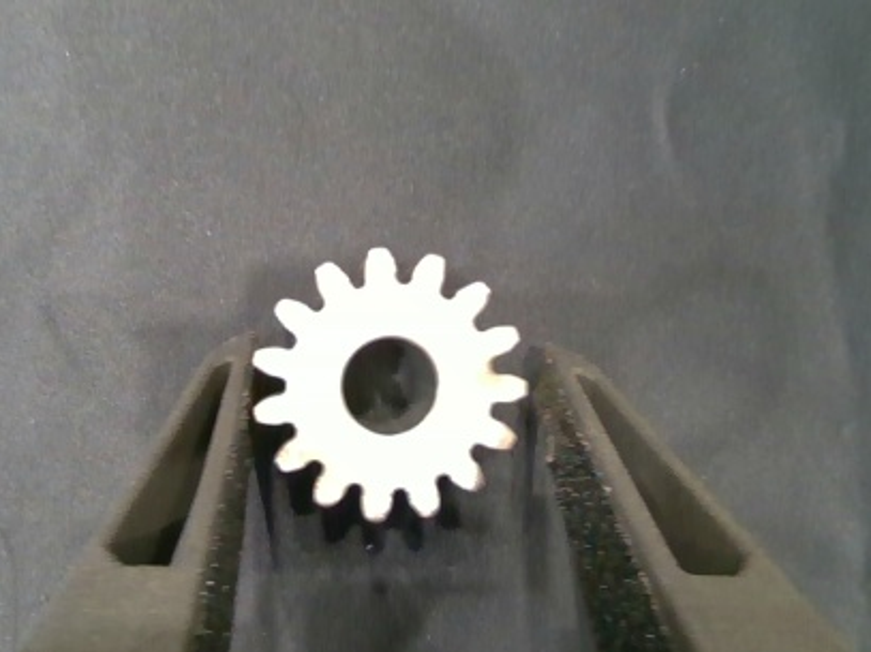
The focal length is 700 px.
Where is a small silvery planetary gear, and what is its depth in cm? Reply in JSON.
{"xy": [394, 385], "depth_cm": 13.0}
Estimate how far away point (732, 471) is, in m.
0.14
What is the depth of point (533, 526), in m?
0.14
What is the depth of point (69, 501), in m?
0.13
